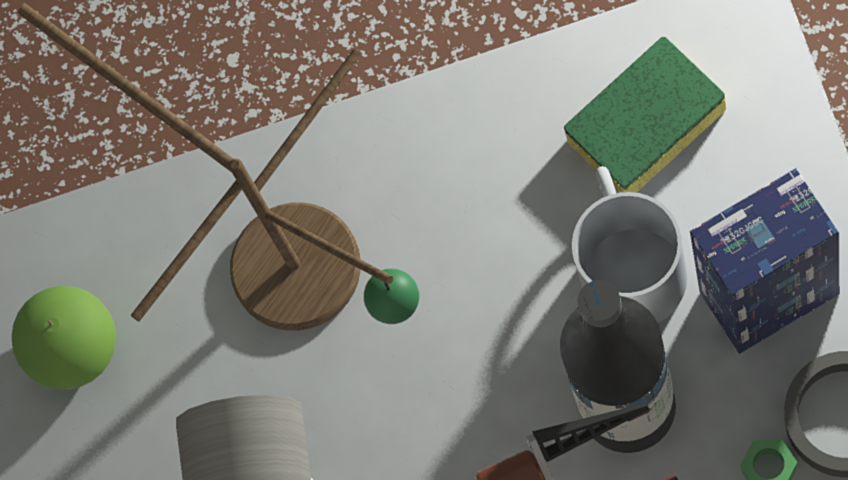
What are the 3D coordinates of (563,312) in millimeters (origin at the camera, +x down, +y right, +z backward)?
(59, 113, -2432)

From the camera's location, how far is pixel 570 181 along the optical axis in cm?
246.5

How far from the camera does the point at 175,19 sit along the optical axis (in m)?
3.55

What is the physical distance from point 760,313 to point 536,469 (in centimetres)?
29.8

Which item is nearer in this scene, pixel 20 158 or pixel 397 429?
pixel 397 429

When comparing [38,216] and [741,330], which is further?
[38,216]

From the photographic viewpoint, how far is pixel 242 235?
8.117 ft

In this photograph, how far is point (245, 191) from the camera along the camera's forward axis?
226.8 cm

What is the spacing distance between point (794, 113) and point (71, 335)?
0.61 meters

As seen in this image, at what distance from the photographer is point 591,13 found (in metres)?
3.48

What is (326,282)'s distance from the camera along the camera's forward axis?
245.2 cm

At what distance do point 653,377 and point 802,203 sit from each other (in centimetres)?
17.6

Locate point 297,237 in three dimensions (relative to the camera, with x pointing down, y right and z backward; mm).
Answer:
(-2, -104, -2467)

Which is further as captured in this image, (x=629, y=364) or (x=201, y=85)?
(x=201, y=85)

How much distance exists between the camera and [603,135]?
7.995 ft

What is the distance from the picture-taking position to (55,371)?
2409 millimetres

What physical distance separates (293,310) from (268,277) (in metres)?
0.04
